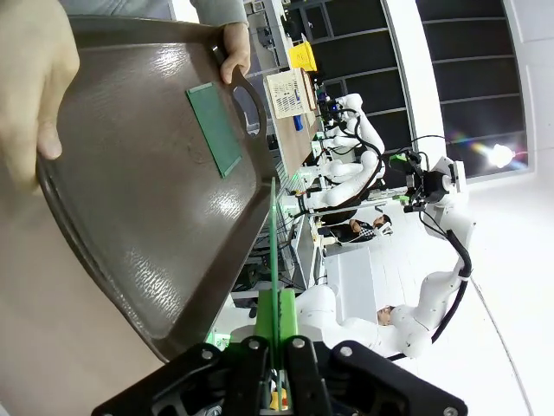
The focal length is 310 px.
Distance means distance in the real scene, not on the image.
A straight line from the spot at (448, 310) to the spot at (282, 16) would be 288 centimetres long.
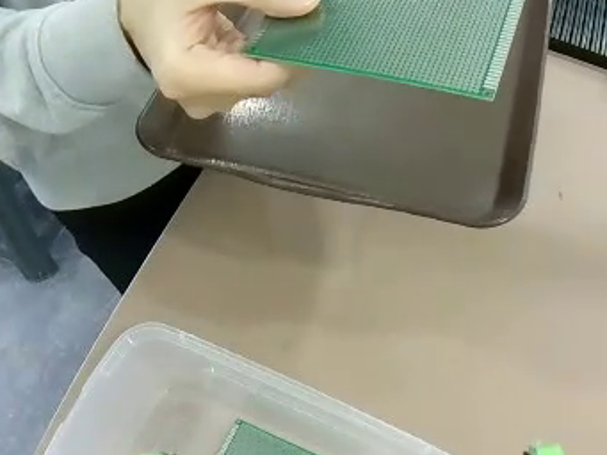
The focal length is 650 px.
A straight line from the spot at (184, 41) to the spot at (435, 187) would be 21 centimetres long.
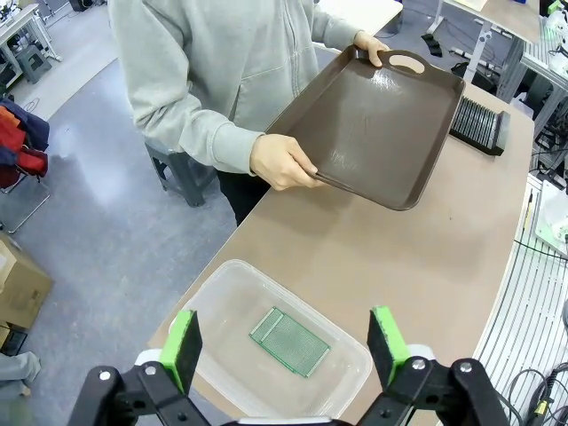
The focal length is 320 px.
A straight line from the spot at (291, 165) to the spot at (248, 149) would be 7 centimetres long.
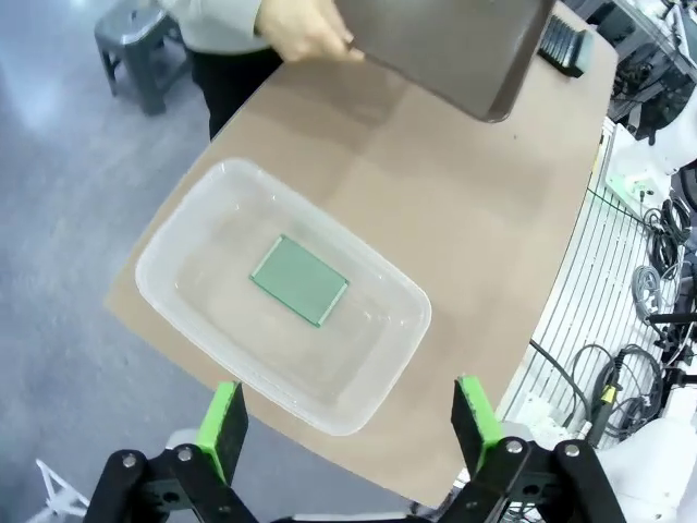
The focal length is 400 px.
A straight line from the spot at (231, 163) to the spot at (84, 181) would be 132 centimetres long.
